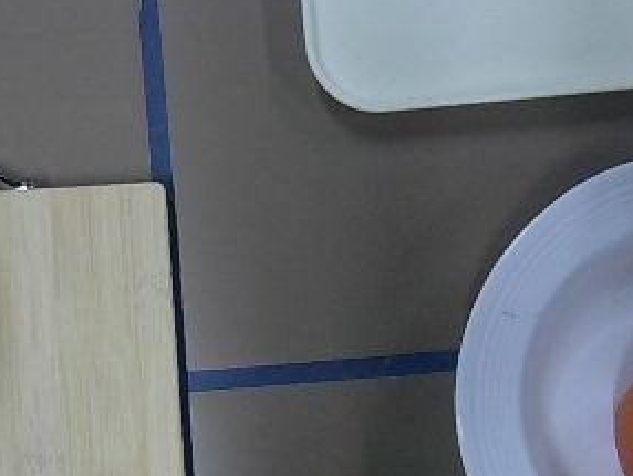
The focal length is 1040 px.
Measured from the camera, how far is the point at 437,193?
0.51 metres

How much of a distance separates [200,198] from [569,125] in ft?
0.59

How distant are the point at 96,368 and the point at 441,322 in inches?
6.56

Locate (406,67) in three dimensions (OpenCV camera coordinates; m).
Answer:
(0.042, -0.081, 0.507)

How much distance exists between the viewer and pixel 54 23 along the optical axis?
0.50 m

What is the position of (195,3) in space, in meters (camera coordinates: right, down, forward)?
(-0.058, -0.111, 0.505)

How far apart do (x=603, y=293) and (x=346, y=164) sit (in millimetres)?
134

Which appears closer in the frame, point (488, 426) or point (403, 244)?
point (488, 426)

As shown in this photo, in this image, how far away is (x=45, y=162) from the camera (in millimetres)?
496

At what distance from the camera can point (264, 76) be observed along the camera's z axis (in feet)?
1.66

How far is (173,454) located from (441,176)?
185 mm

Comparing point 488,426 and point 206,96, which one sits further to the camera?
point 206,96

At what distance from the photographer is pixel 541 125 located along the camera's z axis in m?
0.51

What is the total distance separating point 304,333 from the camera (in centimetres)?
49.8

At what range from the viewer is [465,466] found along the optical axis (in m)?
0.46

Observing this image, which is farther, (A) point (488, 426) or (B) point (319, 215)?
(B) point (319, 215)

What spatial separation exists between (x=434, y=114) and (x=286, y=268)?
103 millimetres

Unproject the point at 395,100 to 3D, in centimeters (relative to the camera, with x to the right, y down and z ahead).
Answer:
(3.7, -6.5, 50.4)

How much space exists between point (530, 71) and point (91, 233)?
222mm

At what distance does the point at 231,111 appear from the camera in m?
0.50

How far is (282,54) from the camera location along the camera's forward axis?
0.51m
